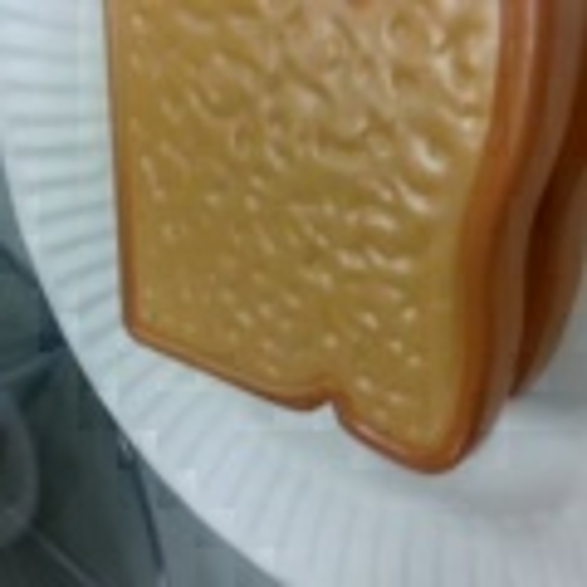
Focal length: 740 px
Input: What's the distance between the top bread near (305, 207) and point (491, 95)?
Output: 3.5 centimetres
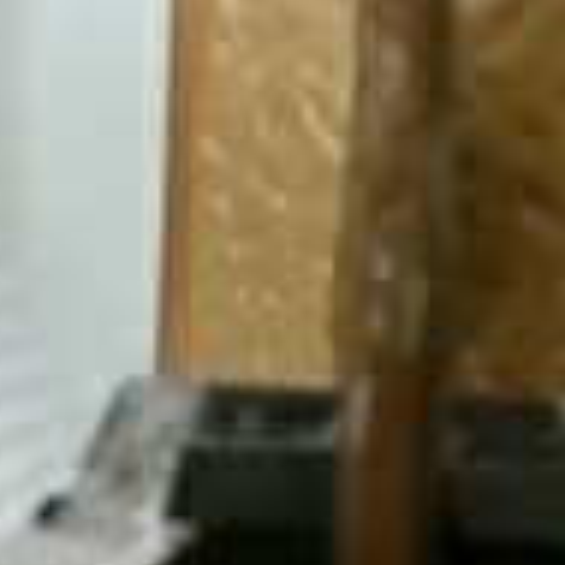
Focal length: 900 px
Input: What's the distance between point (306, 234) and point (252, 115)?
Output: 1.6 centimetres
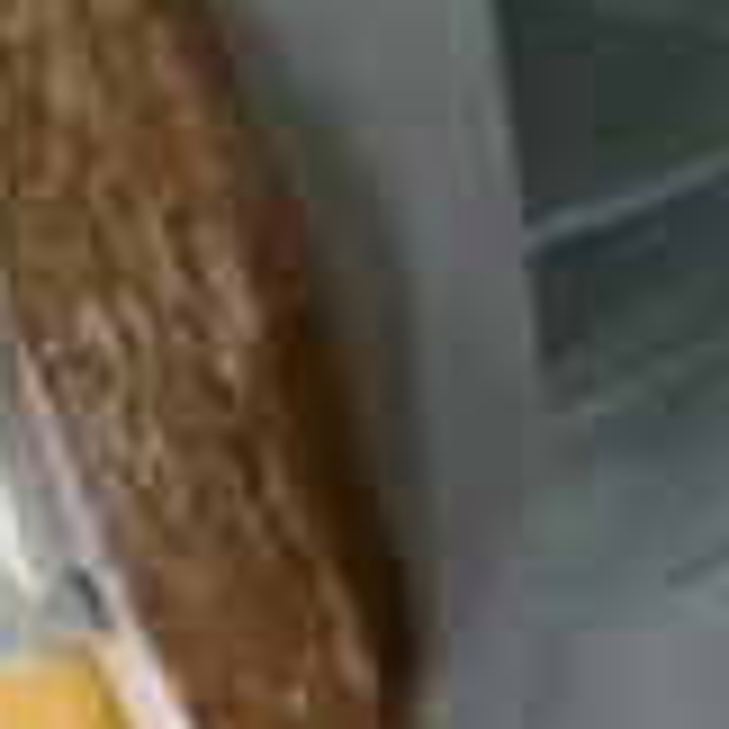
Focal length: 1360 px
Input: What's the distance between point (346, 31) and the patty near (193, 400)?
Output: 2.3 centimetres
